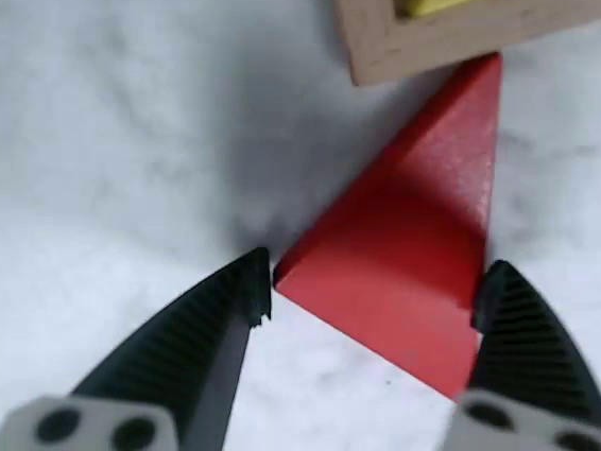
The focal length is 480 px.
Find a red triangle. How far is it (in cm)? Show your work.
Position in the image: (387, 267)
Edge pixels: (361, 342), (497, 120)
Apparent size = sqrt((497 - 361)**2 + (342 - 120)**2) = 260 px
Real size ~ 7.1 cm
Distance from the camera = focal length * real size / apparent size = 480 * 7.1 / 260 = 13.1 cm
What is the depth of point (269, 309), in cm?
12.6
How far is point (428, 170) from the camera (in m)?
0.115
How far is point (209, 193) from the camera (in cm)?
12.2
